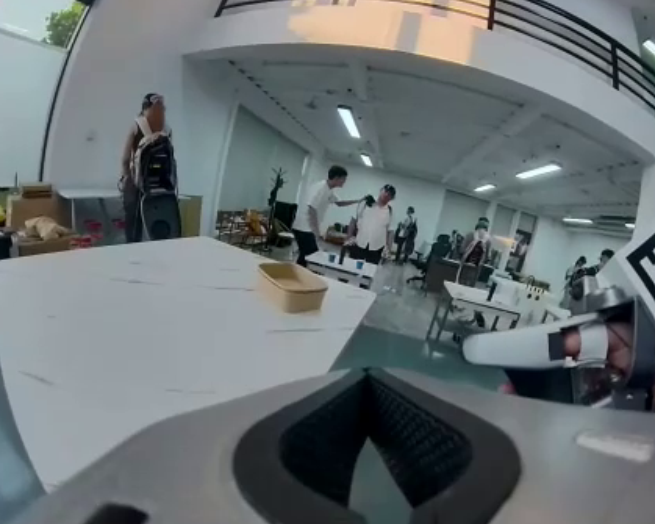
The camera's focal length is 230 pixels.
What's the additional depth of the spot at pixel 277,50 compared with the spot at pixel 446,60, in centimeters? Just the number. 49
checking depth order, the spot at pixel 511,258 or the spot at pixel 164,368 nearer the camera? spot at pixel 164,368
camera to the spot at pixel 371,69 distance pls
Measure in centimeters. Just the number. 232
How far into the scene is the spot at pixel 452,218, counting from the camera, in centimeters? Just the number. 451
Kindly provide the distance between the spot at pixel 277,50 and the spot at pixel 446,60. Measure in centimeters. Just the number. 167
